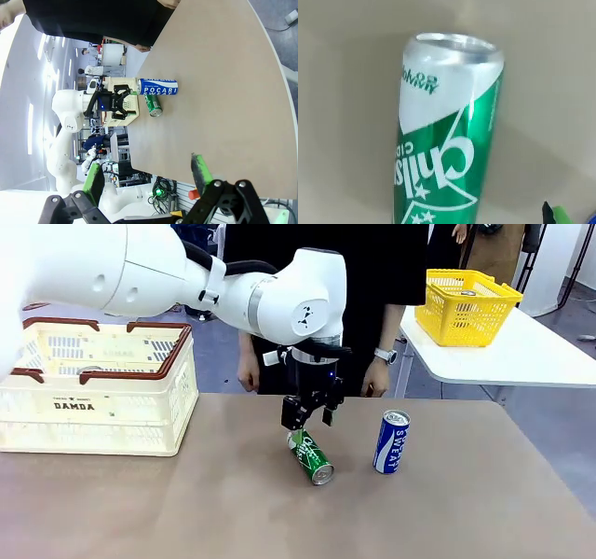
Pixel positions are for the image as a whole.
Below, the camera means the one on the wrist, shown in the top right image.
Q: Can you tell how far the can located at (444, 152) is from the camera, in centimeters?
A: 17.8 cm.
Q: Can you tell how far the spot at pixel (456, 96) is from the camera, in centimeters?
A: 17.0 cm.
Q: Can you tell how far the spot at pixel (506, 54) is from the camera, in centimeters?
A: 21.5 cm.
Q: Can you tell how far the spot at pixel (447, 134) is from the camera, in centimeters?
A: 17.5 cm.
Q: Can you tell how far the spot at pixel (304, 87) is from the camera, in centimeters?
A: 20.5 cm.
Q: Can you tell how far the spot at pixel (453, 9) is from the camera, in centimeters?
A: 19.9 cm.
